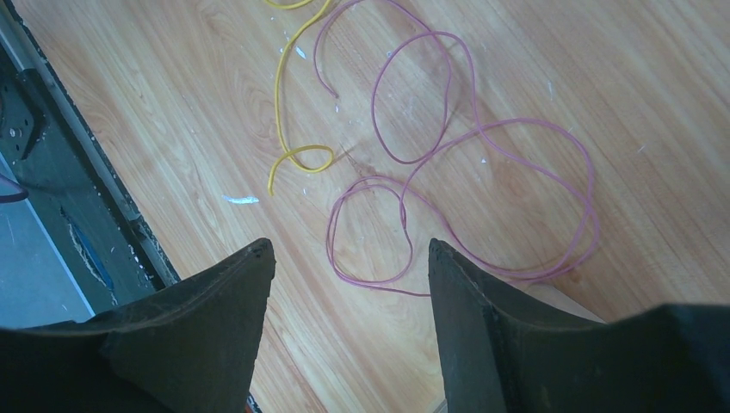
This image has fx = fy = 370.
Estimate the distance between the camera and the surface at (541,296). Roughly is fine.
0.17 m
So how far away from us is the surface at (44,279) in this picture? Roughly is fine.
0.43 m
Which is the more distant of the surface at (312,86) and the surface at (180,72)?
The surface at (180,72)
